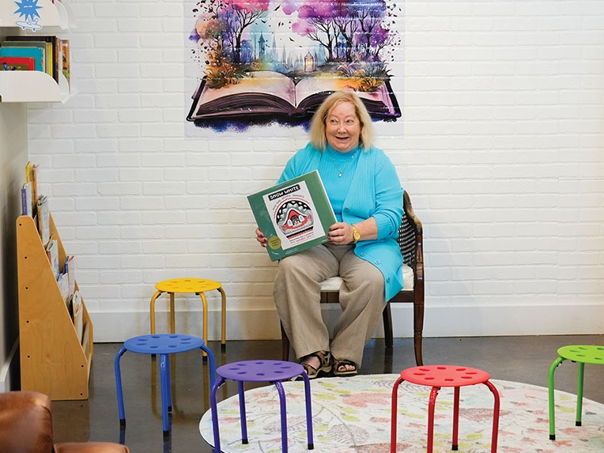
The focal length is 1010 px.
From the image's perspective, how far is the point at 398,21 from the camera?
503cm

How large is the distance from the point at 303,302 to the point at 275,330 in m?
0.71

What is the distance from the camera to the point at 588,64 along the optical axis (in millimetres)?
5117

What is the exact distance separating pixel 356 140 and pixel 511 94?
91 centimetres

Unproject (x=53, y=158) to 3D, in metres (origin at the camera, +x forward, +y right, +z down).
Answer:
(4.98, -1.23, -0.34)

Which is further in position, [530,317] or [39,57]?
[530,317]

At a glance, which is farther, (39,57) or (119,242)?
(119,242)

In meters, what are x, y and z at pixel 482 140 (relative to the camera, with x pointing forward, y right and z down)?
(5.13, 0.91, -0.43)

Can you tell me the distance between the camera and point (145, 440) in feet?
12.1

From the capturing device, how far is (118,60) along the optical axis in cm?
494

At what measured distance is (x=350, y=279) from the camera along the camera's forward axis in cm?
457

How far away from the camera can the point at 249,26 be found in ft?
16.4

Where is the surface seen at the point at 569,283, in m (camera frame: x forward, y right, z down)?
(5.28, 1.38, 0.29)

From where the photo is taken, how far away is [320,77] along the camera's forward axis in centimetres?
503

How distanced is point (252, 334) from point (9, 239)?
4.63 feet

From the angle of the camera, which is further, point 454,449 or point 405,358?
point 405,358

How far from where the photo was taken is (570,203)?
17.1ft

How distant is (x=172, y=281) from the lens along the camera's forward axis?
16.3ft

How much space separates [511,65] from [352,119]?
954mm

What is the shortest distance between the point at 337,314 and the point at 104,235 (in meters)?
1.25

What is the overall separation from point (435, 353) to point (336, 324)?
0.55 metres
